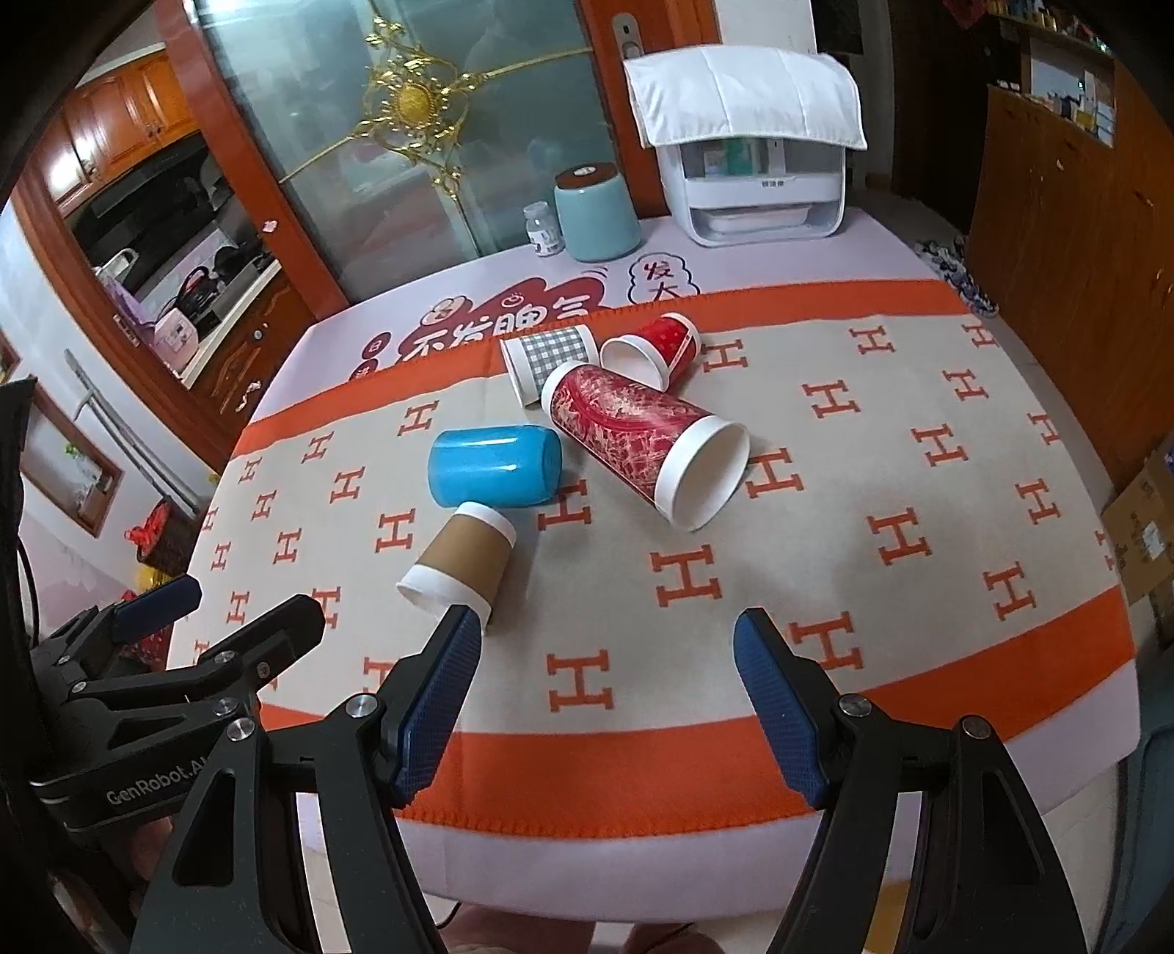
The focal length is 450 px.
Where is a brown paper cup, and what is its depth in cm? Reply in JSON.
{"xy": [457, 565], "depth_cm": 32.1}
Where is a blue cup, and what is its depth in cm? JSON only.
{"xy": [494, 465], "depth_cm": 37.2}
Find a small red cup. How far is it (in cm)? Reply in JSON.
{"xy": [654, 349], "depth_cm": 39.7}
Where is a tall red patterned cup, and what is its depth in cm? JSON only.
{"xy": [644, 443], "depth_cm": 32.3}
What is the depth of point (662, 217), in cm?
69.4
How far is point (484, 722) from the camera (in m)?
0.315
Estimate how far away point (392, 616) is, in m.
0.382
